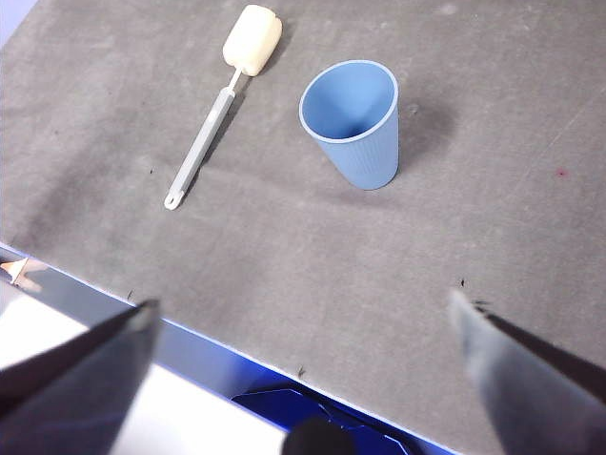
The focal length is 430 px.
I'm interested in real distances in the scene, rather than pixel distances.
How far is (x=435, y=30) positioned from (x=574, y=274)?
303mm

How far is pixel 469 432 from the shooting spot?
12.91 inches

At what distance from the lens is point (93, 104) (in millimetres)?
634

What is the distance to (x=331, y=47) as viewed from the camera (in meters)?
0.53

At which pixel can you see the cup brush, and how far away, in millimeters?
[219,98], 536 millimeters

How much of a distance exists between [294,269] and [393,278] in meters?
0.10

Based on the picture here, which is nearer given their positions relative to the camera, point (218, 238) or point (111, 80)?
point (218, 238)

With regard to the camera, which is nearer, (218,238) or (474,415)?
(474,415)

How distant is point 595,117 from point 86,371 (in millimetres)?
447

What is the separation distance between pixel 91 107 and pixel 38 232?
0.642 ft

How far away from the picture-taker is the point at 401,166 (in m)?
0.43

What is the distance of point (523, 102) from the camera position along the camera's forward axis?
1.360ft

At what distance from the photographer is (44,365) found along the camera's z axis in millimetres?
88

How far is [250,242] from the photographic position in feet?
1.50

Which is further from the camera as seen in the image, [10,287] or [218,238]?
[10,287]

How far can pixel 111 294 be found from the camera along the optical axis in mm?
488

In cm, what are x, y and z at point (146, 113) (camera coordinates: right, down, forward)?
(-21.2, -15.4, 58.8)

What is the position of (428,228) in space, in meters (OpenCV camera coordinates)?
(0.117, 0.001, 0.400)
